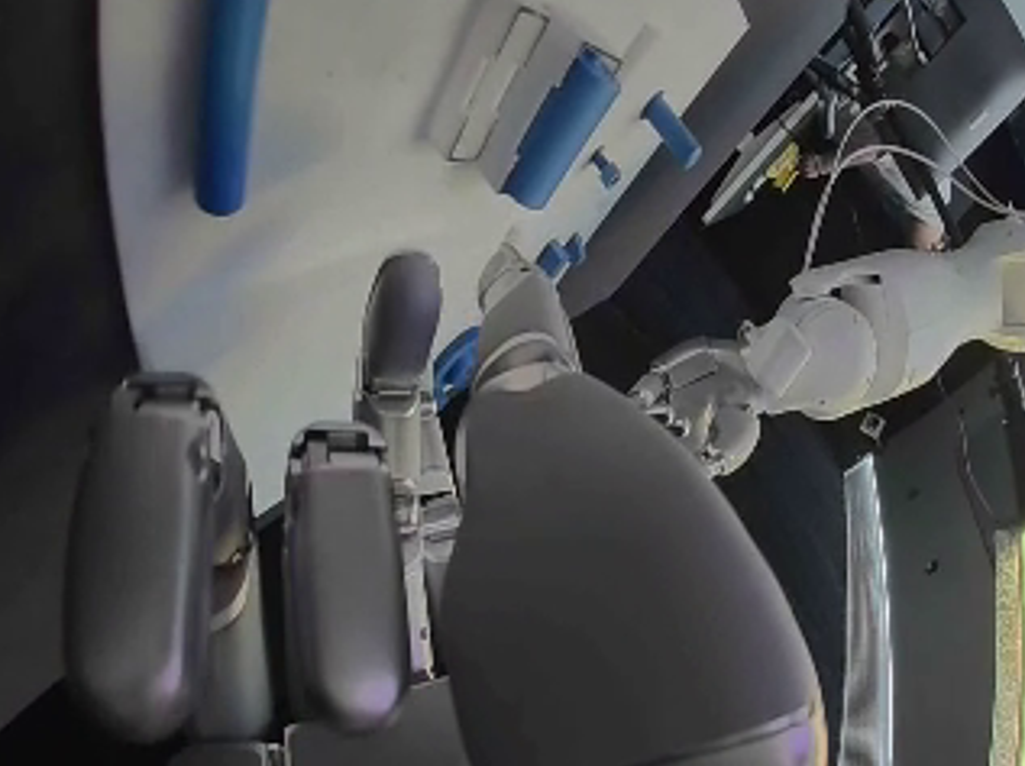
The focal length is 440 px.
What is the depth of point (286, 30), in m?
0.083
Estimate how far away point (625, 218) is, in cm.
47.0
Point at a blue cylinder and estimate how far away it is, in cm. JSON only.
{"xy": [590, 85], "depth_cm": 14.6}
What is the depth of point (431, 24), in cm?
11.1
